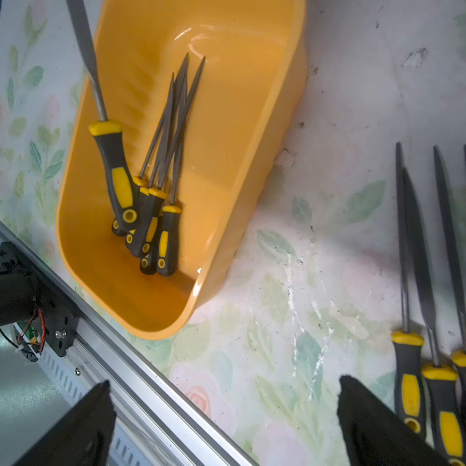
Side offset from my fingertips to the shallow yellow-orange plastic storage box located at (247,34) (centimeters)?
Probably 2.3 cm to the right.
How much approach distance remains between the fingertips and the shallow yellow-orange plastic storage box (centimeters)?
Around 19.6 cm forward.
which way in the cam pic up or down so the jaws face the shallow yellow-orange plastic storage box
Up, in the camera frame.
